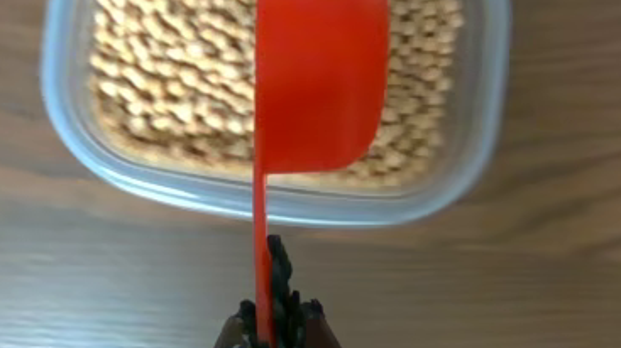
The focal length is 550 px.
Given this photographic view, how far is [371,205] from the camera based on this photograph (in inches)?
7.92

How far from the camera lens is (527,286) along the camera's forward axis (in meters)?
0.291

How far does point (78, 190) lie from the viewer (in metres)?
0.245

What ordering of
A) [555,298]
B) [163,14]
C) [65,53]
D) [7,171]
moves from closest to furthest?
[65,53]
[163,14]
[7,171]
[555,298]

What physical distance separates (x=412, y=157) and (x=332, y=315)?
0.316 ft

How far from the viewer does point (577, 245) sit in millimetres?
297

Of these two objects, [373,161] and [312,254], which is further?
[312,254]

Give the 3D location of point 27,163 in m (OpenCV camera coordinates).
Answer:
(-0.129, -0.005, 0.240)

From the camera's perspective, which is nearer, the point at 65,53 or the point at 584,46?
the point at 65,53

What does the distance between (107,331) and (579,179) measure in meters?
0.248

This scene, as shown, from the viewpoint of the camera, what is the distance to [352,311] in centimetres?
27.3

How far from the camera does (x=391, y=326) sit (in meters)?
0.277

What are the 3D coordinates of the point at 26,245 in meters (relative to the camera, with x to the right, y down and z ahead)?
(-0.130, 0.033, 0.241)

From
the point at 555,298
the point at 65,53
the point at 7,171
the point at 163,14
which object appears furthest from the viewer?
the point at 555,298

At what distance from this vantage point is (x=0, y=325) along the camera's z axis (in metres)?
0.240

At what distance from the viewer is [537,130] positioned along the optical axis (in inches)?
11.45

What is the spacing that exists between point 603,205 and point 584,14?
3.93 inches

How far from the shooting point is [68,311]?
0.246 metres

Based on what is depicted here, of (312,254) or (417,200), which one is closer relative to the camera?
(417,200)

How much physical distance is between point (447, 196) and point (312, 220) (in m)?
0.051

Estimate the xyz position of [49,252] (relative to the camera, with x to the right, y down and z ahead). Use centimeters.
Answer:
(-12.0, 3.6, 24.3)

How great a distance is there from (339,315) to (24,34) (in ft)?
0.652

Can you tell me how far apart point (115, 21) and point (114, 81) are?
0.023m
